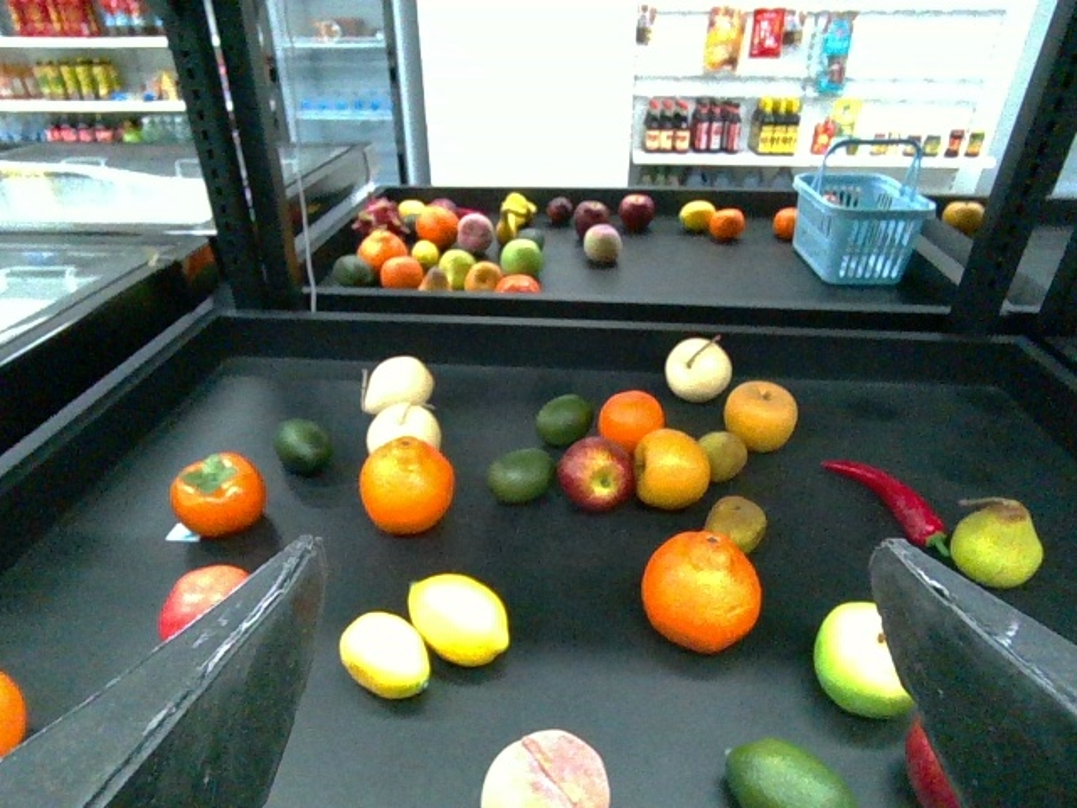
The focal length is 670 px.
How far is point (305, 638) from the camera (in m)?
0.09
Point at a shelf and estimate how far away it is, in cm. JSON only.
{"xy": [556, 556], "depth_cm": 70.3}
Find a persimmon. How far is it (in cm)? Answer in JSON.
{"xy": [216, 492], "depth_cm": 67.7}
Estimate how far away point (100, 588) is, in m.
0.67
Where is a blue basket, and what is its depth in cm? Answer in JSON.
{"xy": [860, 228], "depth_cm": 132.4}
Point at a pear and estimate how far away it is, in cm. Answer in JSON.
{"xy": [998, 542], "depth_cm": 62.8}
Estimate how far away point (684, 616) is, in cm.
56.4
